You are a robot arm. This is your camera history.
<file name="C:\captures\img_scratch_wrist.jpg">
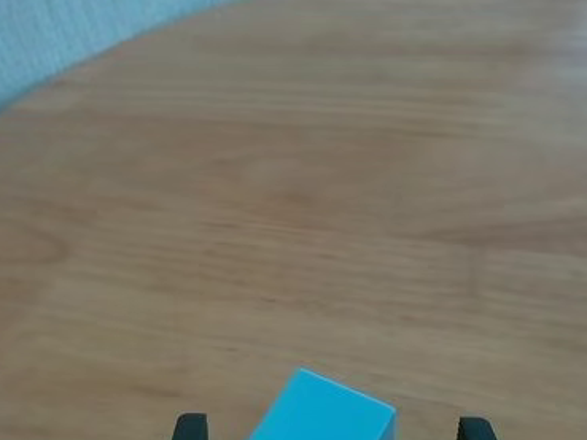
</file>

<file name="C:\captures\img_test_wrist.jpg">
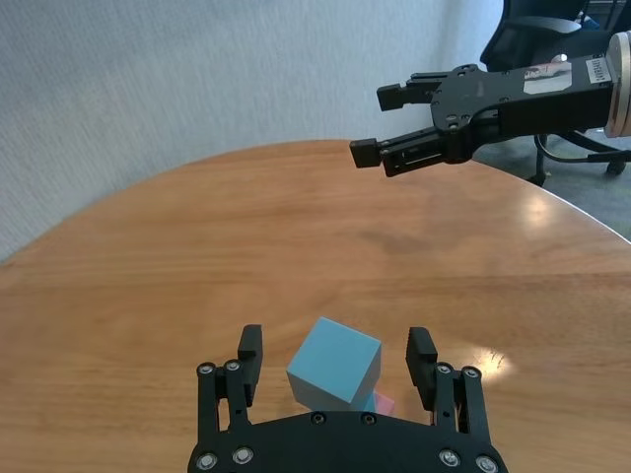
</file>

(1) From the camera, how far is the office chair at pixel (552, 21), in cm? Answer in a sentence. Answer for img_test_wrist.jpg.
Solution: The office chair at pixel (552, 21) sits about 117 centimetres away.
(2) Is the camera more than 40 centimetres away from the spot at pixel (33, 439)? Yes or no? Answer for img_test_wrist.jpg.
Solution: No.
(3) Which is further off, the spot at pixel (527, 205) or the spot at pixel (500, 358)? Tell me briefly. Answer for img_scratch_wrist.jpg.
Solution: Looks like the spot at pixel (527, 205).
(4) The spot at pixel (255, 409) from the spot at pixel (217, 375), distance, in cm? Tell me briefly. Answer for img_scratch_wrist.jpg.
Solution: Straight line: 2 centimetres.
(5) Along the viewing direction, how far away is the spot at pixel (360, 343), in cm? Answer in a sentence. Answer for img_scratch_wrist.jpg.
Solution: It's roughly 22 centimetres from the lens.
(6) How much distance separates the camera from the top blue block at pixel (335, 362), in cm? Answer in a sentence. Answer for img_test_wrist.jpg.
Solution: Its depth is about 16 centimetres.
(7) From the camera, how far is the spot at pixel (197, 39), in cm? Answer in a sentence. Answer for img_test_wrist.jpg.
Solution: Its depth is about 50 centimetres.
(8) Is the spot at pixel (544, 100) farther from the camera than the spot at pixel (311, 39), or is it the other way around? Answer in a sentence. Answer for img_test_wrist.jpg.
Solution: The spot at pixel (311, 39) is the farther one.
